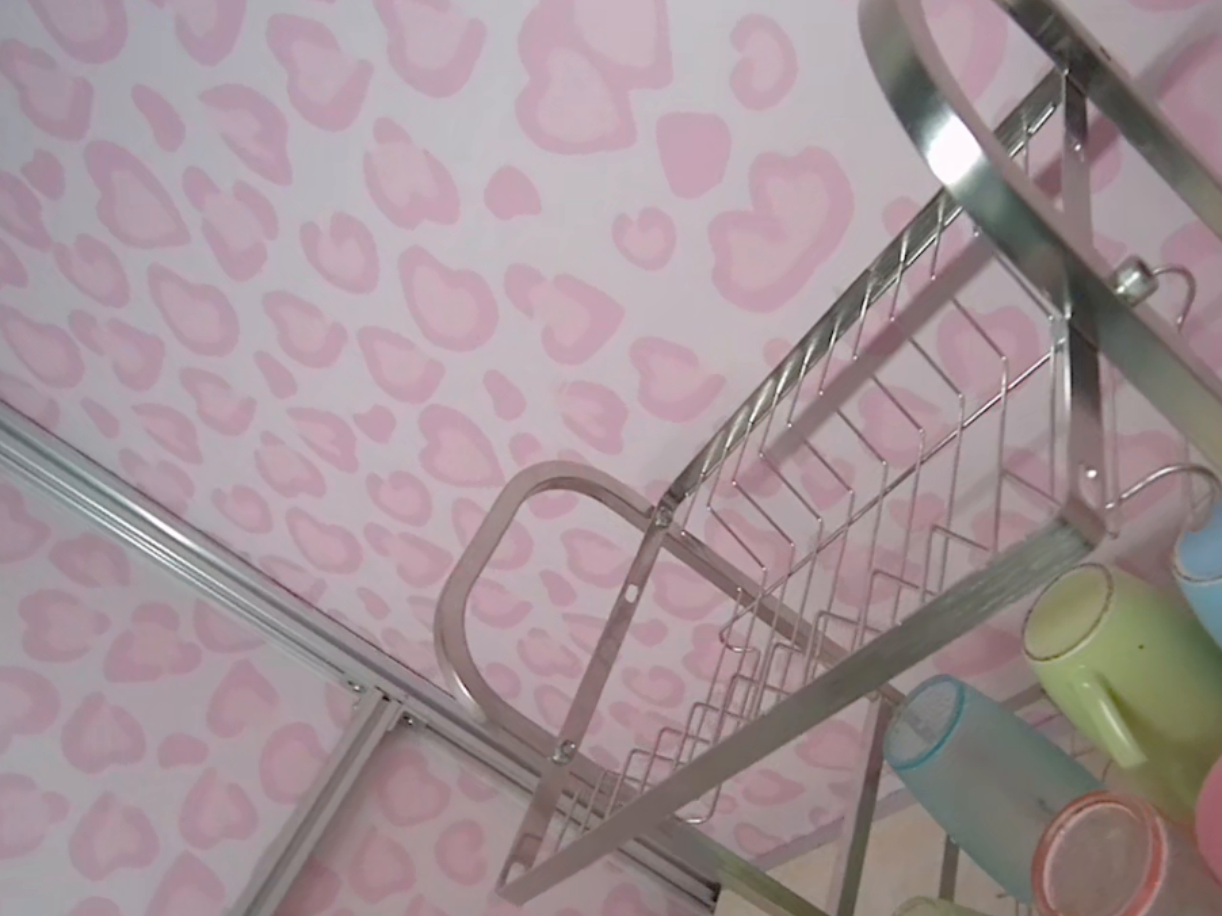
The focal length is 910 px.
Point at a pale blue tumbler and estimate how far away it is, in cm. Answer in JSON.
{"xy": [985, 773], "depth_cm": 46.7}
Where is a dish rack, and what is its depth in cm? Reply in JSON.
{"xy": [840, 462], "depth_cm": 60.5}
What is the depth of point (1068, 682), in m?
0.441
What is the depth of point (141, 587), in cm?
82.5
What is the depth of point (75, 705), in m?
0.759
